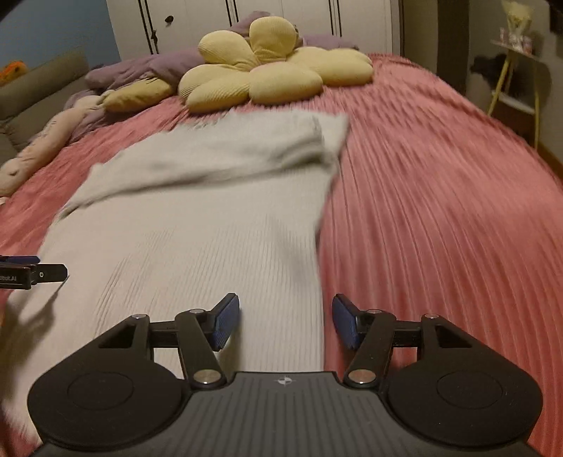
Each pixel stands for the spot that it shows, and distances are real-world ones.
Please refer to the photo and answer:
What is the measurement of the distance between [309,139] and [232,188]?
0.100 metres

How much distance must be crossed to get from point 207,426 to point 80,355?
44mm

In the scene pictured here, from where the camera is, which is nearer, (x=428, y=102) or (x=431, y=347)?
(x=431, y=347)

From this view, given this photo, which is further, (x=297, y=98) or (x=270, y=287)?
(x=297, y=98)

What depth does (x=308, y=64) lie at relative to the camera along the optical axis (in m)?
0.495

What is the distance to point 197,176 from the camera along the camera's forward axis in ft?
0.971

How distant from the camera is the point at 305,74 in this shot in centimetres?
44.9

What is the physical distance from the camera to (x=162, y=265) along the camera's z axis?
198 millimetres

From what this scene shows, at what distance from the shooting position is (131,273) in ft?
0.643

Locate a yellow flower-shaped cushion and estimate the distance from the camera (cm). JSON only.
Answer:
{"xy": [274, 76], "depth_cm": 45.6}

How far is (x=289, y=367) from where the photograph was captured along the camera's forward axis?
0.420 feet

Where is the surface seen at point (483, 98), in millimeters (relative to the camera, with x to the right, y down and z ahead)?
(1582, -1112, 1411)

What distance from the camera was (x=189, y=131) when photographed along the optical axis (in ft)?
1.405

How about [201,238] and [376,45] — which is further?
[376,45]

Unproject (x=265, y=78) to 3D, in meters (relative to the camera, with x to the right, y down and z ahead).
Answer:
(-0.040, -0.325, 0.465)

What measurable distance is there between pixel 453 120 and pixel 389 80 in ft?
0.829

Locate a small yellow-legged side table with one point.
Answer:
[513, 71]

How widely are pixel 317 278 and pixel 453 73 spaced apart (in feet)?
11.895

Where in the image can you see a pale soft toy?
[42, 143]

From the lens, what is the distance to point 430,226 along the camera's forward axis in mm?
185
